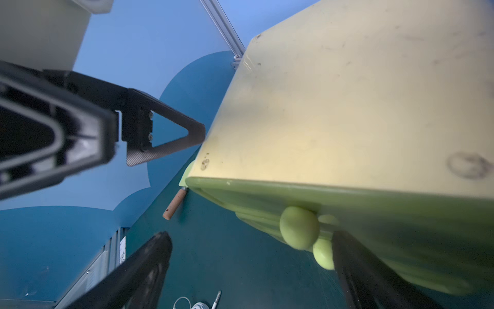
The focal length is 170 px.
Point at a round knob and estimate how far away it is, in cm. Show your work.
Position in the image: (299, 223)
Edge pixels: (280, 223), (318, 234)
Size in the image = √((318 − 280)² + (234 − 223)²) = 40 px
Physical size ≈ 2.4 cm
Depth = focal length × physical size / size in the image = 170 × 2.4 / 40 = 10.2 cm
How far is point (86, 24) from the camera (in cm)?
11.1
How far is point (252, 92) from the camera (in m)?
0.161
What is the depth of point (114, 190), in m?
0.563
